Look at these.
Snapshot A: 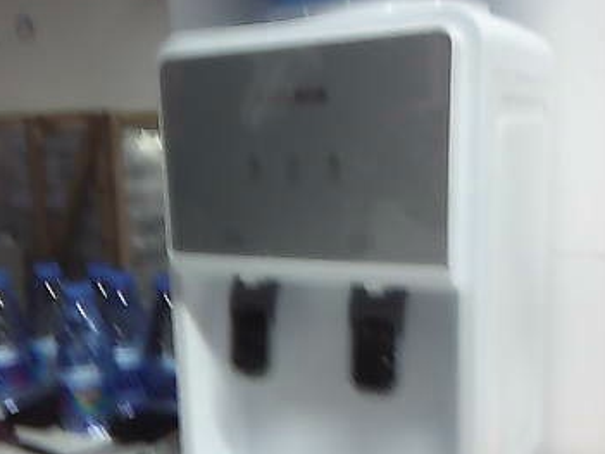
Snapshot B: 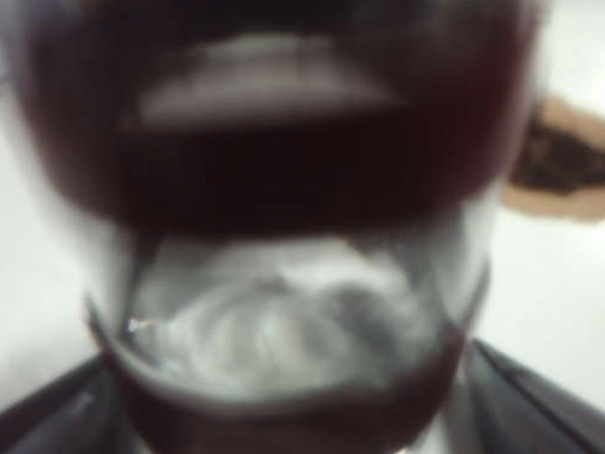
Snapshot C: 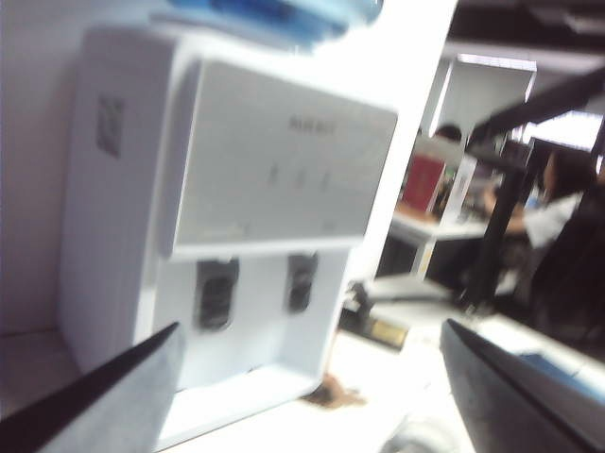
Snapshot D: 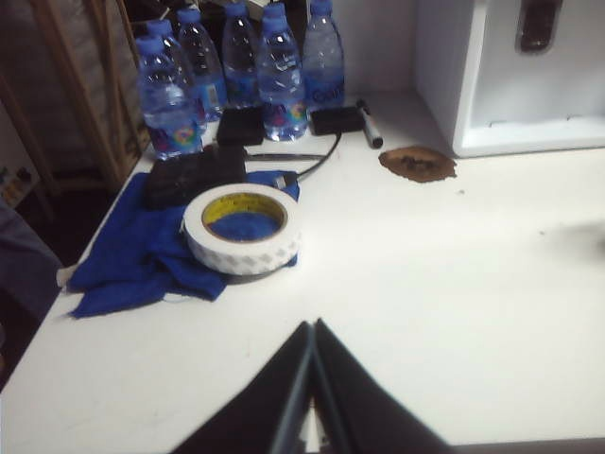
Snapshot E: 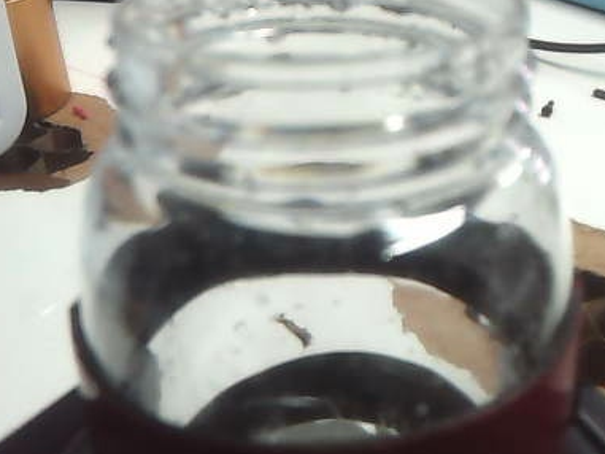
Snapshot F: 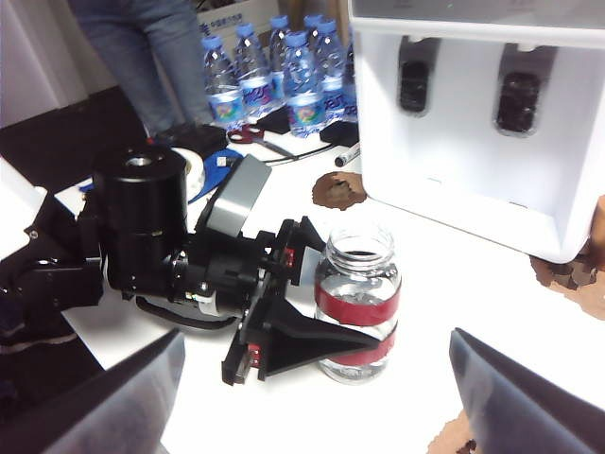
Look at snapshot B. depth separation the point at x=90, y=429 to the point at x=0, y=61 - 0.2 meters
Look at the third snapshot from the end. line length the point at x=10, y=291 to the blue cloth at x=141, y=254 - 0.8 meters
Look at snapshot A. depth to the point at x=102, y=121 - 2.3 meters
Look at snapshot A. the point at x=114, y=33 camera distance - 3.1 meters
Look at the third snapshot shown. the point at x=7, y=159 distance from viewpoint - 0.5 meters
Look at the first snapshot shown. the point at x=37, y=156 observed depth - 2.4 meters
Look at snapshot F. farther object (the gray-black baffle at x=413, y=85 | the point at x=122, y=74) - the point at x=122, y=74
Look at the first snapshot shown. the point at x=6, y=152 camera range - 2.4 meters
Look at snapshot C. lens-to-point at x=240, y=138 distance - 0.4 meters
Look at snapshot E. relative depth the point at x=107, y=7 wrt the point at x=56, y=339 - 0.2 meters
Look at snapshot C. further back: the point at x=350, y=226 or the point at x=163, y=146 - the point at x=350, y=226
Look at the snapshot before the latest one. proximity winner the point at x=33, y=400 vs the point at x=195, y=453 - the point at x=195, y=453
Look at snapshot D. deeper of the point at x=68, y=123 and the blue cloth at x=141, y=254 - the point at x=68, y=123
